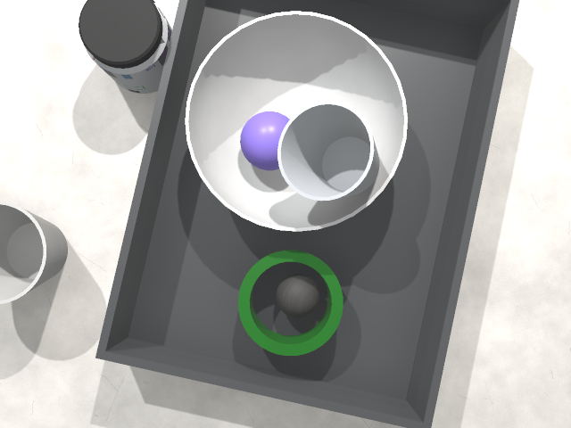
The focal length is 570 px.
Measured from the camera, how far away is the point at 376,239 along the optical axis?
1.889 feet

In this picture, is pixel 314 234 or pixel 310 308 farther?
pixel 314 234

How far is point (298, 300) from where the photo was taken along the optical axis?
530 mm

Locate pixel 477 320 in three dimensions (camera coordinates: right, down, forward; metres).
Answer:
(0.194, 0.108, 0.575)

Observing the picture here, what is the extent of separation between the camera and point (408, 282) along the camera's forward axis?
574 millimetres

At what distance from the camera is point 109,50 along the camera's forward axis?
492 millimetres

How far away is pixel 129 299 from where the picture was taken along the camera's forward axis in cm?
54.4

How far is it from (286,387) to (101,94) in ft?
1.133

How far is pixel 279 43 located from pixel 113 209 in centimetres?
23.5

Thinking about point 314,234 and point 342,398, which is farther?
point 314,234

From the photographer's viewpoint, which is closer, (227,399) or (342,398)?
(342,398)

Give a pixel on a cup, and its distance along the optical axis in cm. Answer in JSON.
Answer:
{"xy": [327, 152], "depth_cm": 54.4}

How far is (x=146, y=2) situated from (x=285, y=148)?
0.176m

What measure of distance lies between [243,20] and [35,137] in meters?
0.245

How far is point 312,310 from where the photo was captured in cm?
54.1

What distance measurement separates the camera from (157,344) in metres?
0.568

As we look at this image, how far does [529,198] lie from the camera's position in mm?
581

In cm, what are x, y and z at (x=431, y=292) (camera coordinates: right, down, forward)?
(14.4, 7.7, 56.3)
